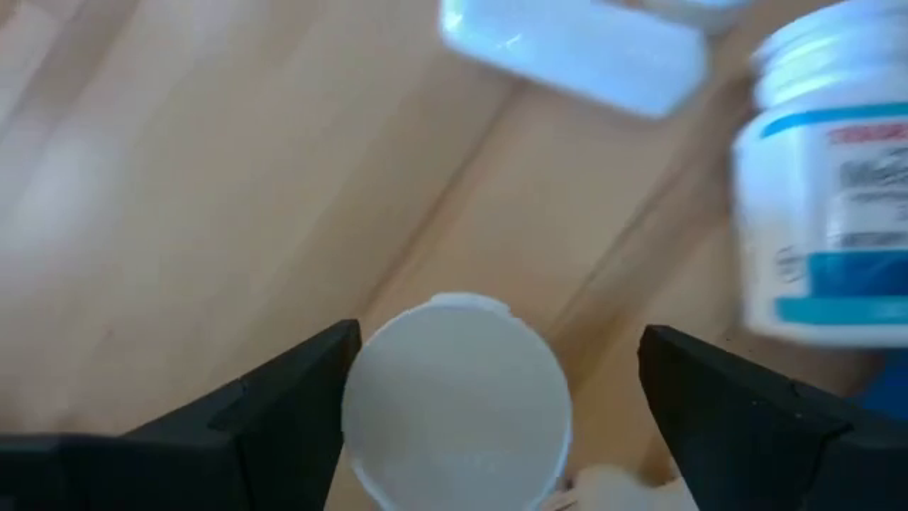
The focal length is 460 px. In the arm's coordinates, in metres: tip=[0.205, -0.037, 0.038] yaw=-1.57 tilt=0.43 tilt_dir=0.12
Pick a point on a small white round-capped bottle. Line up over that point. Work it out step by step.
Small white round-capped bottle: at (454, 402)
Where the gripper would land: (500, 340)
Error right in the image ~ -0.009 m
Error up in the image ~ -0.011 m
Image right, in the arm's axes = (cos(yaw), sin(yaw)) = (cos(-1.57), sin(-1.57)) = (0.001, -1.000)
Image up, in the arm's axes = (-sin(yaw), cos(yaw)) = (1.000, 0.001)
Move = error right * image right + error up * image up = -0.009 * (0.001, -1.000) + (-0.011) * (1.000, 0.001) = (-0.011, 0.009) m
New position = tip + move = (0.205, -0.037) + (-0.011, 0.009) = (0.194, -0.028) m
Distance to move = sqrt((-0.011)**2 + 0.009**2) = 0.014 m
Lined up before the move (within 0.02 m)? 0.014 < 0.02, so yes
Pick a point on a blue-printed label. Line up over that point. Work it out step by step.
Blue-printed label: at (827, 169)
Where the gripper would land: (500, 340)
Error right in the image ~ 0.078 m
Error up in the image ~ 0.040 m
Image right, in the arm's axes = (cos(yaw), sin(yaw)) = (cos(-1.57), sin(-1.57)) = (0.001, -1.000)
Image up, in the arm's axes = (-sin(yaw), cos(yaw)) = (1.000, 0.001)
Move = error right * image right + error up * image up = 0.078 * (0.001, -1.000) + 0.040 * (1.000, 0.001) = (0.040, -0.078) m
New position = tip + move = (0.205, -0.037) + (0.040, -0.078) = (0.245, -0.115) m
Distance to move = sqrt(0.040**2 + (-0.078)**2) = 0.088 m
Lined up before the move (within 0.02 m)? 0.088 >= 0.02, so no
